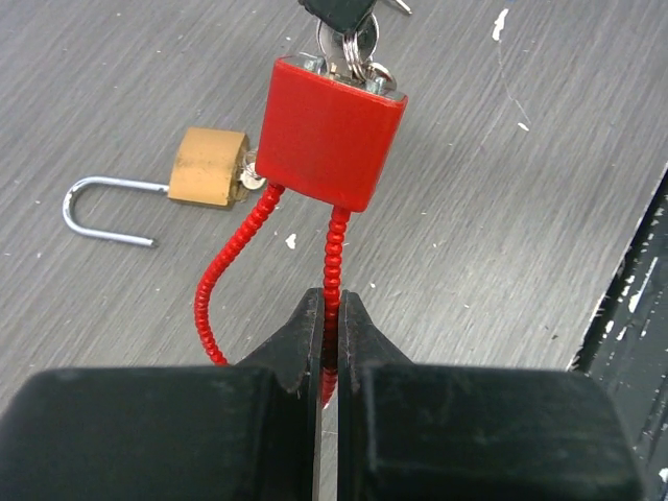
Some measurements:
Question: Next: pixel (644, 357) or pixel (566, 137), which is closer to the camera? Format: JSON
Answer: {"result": "pixel (644, 357)"}

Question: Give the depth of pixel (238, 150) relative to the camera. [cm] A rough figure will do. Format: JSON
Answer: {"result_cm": 28}

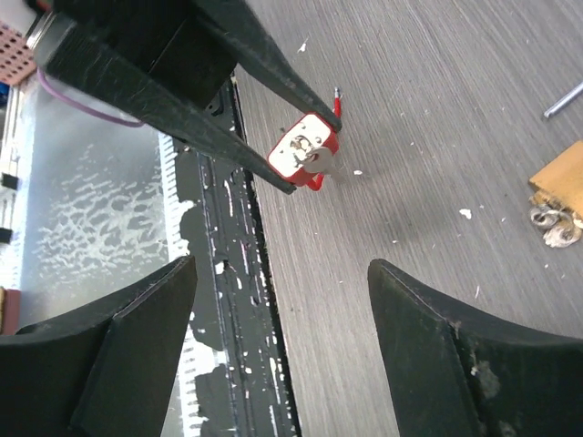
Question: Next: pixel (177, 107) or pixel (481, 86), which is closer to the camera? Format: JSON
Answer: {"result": "pixel (177, 107)"}

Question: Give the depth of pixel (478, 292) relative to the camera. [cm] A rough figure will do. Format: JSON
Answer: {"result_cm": 28}

